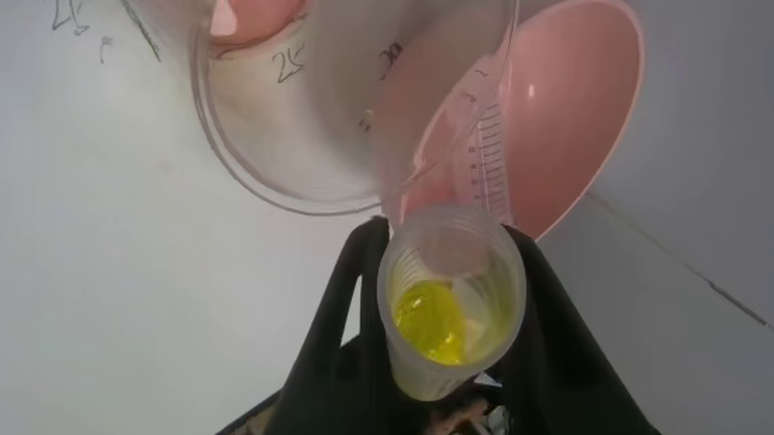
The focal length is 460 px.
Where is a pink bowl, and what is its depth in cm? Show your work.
Pixel: (577, 57)
Edges: (506, 110), (624, 125)
Apparent size = √((624 − 506)² + (125 − 110)²) = 119 px
True size ≈ 6.6 cm
Depth = focal length × true size ÷ apparent size = 460 × 6.6 ÷ 119 = 25.5 cm
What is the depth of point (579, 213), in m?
0.460
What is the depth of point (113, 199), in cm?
19.3
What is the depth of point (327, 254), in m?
0.296
